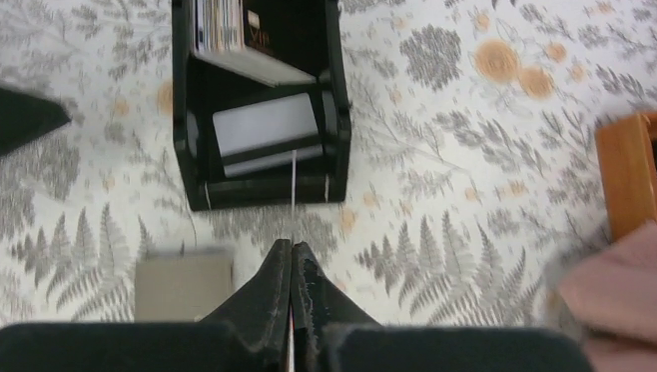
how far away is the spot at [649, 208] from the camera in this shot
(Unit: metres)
About 0.349 metres from the camera.
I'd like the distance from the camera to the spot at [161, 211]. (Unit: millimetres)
It's 350 millimetres away.
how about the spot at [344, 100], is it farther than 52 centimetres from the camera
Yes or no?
no
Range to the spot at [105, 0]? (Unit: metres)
0.382 metres from the camera.
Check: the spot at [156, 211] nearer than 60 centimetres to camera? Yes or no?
yes
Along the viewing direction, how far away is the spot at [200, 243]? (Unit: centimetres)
34.8 centimetres, roughly.
